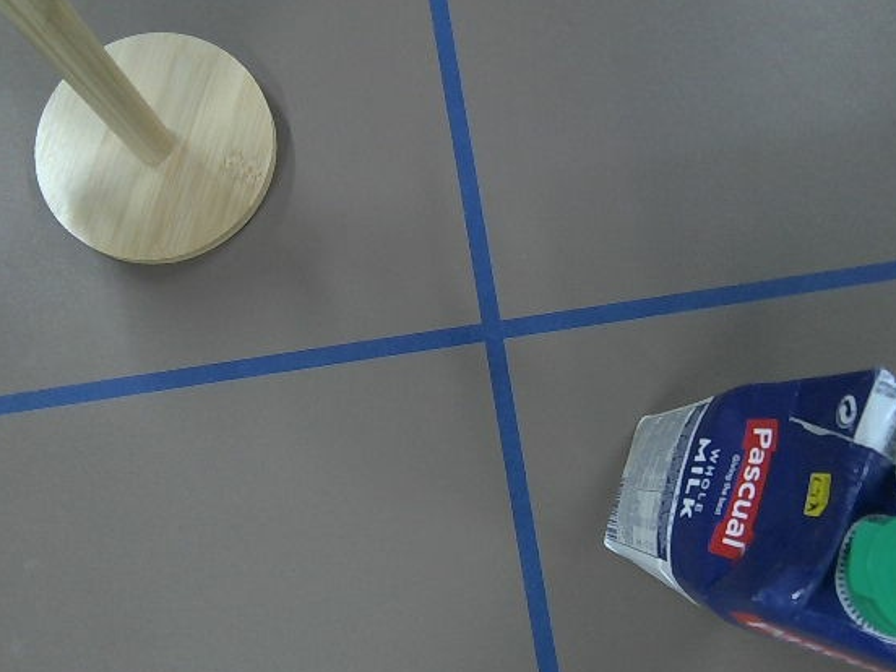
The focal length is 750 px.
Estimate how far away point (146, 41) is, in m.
0.408
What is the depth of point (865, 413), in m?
0.194
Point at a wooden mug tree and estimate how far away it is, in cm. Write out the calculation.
Pixel: (156, 143)
Opposite edges: (36, 140), (252, 79)
Apparent size = √((252 - 36)² + (140 - 79)²) = 224 px
Real size ≈ 11.9 cm
Depth = focal length · real size / apparent size = 750 · 11.9 / 224 = 39.8 cm
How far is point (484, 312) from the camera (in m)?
0.400
